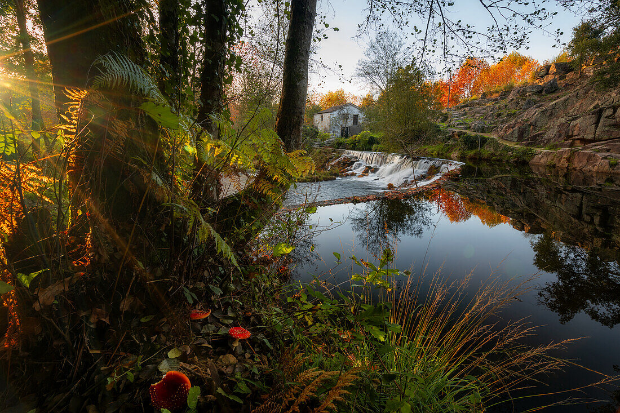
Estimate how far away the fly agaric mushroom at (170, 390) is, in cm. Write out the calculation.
Edge pixels: (149, 387), (190, 387)
True size ≈ 17.2 cm
Size in pixels = 190 − 149 = 41 px
Focal length ≈ 240 px
Depth = focal length × true size / size in pixels = 240 × 17.2 / 41 = 100.7 cm
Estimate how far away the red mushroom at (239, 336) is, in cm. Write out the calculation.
Edge pixels: (232, 346), (250, 332)
True size ≈ 14.0 cm
Size in pixels = √((250 − 232)² + (346 − 332)²) = 23 px
Depth = focal length × true size / size in pixels = 240 × 14.0 / 23 = 146.1 cm
